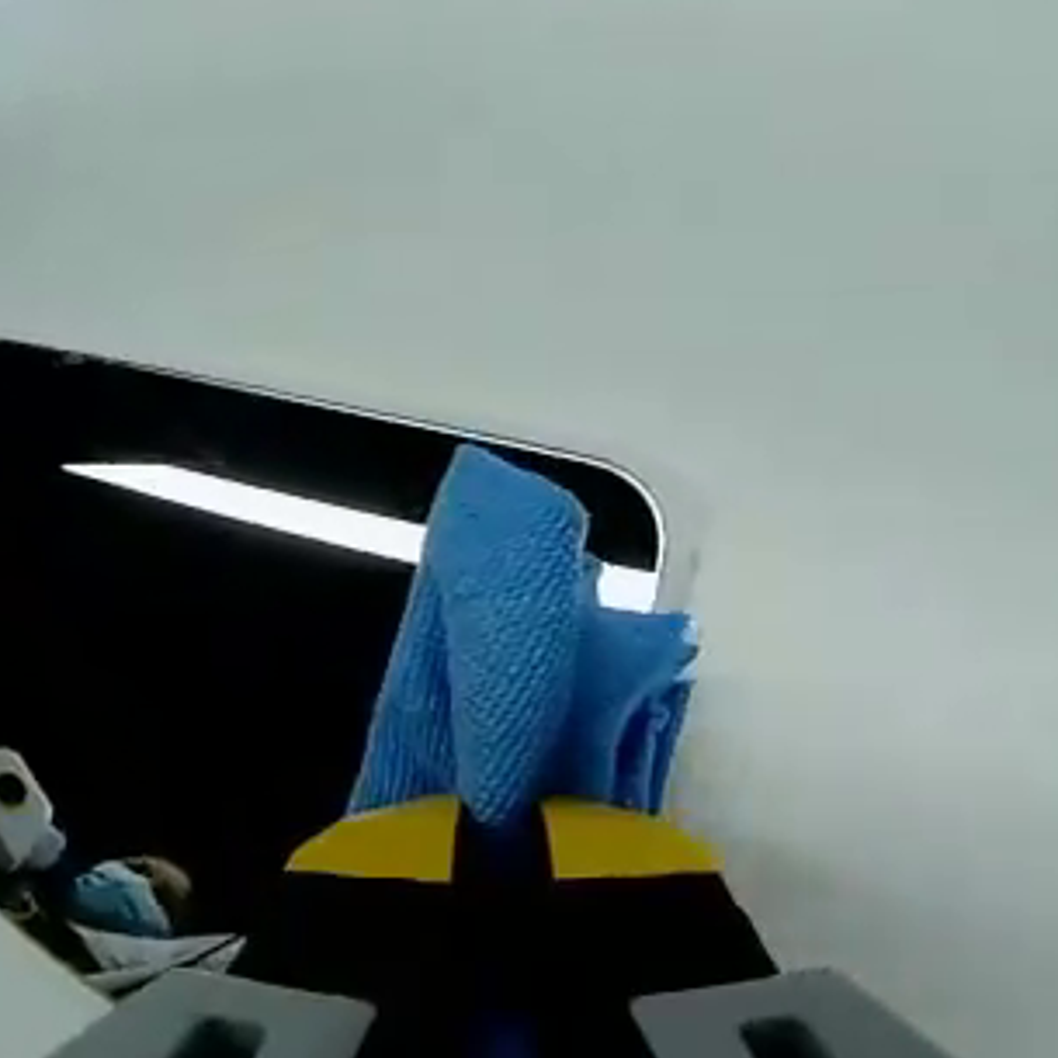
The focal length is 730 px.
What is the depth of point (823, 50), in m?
0.179
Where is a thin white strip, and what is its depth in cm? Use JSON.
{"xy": [345, 529], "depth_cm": 15.5}
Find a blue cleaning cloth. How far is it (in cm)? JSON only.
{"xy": [525, 695], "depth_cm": 9.8}
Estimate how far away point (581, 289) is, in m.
0.168
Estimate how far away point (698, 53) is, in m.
0.188
